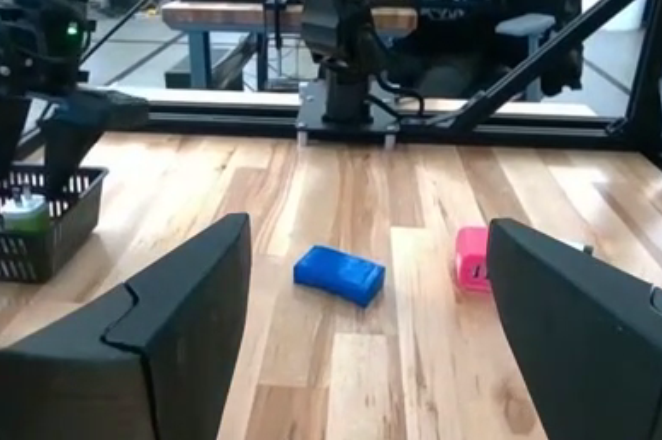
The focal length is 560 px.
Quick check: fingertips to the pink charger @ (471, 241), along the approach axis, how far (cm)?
27.6 centimetres forward.

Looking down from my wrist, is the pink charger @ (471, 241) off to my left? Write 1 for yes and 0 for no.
0

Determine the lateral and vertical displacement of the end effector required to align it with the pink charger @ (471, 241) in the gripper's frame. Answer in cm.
10.0 centimetres right, 15.0 centimetres down.

